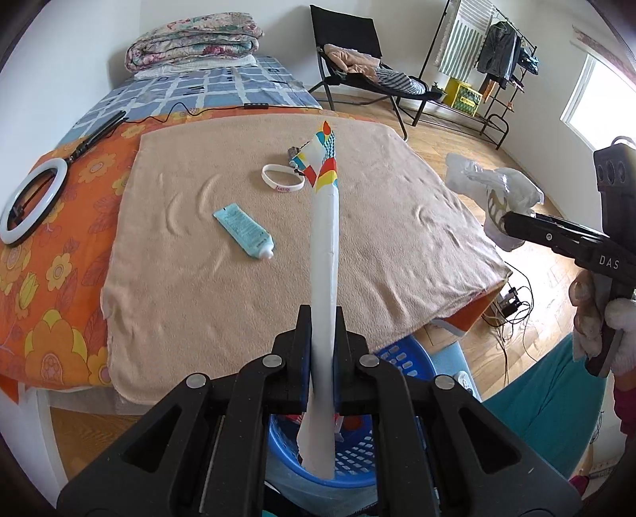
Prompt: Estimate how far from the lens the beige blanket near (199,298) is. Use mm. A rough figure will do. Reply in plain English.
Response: As far as I can tell, the beige blanket is 242mm from the camera.

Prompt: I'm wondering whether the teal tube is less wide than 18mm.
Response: nope

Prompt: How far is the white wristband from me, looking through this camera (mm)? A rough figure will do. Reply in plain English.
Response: The white wristband is at a depth of 379mm.

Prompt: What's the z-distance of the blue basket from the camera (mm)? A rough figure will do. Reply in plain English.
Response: Measured from the camera, the blue basket is 309mm away.

